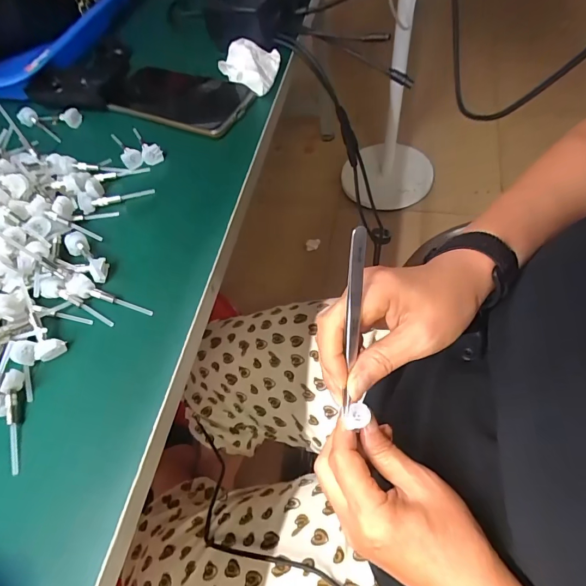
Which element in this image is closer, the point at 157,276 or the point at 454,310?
the point at 454,310

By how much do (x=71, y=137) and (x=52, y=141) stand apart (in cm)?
2.5

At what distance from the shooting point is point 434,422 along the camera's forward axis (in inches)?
12.64

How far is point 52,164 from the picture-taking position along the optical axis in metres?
0.358

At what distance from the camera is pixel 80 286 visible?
0.960ft

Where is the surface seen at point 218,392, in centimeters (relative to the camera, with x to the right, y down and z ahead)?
(-10.8, 14.4, 55.3)

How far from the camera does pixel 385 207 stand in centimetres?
112.8

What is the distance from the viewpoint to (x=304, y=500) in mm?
432

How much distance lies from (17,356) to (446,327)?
0.292 m

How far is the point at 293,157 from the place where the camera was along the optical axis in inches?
50.84

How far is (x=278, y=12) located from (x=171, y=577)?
61.6 centimetres

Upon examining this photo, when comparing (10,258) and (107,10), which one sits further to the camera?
(107,10)

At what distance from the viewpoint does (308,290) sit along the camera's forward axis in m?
1.274

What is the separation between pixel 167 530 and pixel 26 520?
0.295 m

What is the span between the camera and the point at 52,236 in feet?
1.058

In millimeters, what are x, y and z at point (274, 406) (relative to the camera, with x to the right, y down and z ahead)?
(-24, 147, 495)

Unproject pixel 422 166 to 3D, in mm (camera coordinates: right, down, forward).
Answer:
(390, -381, 1148)

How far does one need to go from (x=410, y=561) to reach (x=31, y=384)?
269 millimetres

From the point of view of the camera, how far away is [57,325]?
0.950ft

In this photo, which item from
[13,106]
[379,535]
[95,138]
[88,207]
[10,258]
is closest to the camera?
[379,535]

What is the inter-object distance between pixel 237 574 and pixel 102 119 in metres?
0.508

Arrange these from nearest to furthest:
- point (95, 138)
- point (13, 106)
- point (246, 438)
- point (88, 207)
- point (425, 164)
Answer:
1. point (88, 207)
2. point (95, 138)
3. point (13, 106)
4. point (246, 438)
5. point (425, 164)
